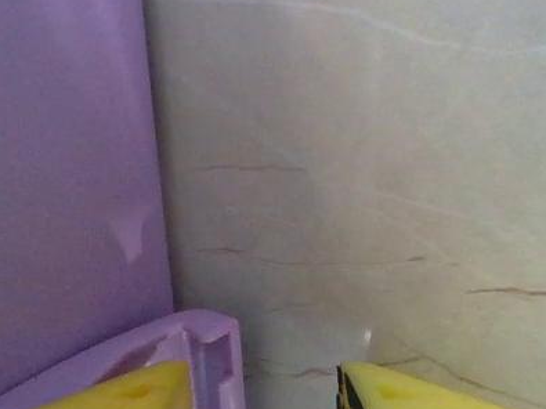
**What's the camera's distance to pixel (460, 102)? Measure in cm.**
It's roughly 7.3 cm from the lens.

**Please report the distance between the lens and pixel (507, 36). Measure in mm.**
Roughly 67 mm from the viewpoint.

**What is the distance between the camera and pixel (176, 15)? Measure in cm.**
Roughly 9.5 cm.

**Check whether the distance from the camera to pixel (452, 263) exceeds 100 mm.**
No.

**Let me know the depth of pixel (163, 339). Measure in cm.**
About 10.3 cm from the camera.

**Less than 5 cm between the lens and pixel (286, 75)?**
No.

